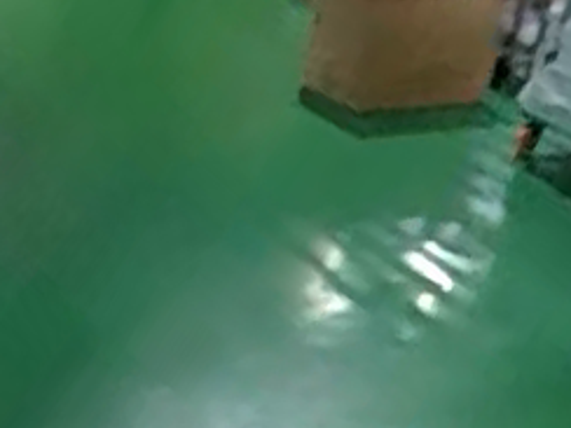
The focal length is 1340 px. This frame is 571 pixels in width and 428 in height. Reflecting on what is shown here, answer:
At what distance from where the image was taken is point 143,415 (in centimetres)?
254.1

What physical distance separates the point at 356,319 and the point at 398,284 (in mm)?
145

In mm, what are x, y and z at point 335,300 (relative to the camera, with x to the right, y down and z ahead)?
(107, 186, 2929)

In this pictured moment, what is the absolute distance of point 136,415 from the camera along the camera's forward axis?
2535 millimetres

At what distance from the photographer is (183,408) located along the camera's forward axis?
253.9cm

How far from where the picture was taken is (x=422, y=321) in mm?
2892

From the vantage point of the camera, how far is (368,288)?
2.96m

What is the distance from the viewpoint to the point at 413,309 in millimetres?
2922

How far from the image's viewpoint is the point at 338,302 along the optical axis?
2.93 m

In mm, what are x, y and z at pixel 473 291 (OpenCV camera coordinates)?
(401, 164, 2946)

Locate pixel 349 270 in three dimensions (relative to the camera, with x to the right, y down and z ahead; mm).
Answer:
(138, 121, 2950)

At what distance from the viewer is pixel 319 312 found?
293.1 cm

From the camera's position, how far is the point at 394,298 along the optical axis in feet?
9.62
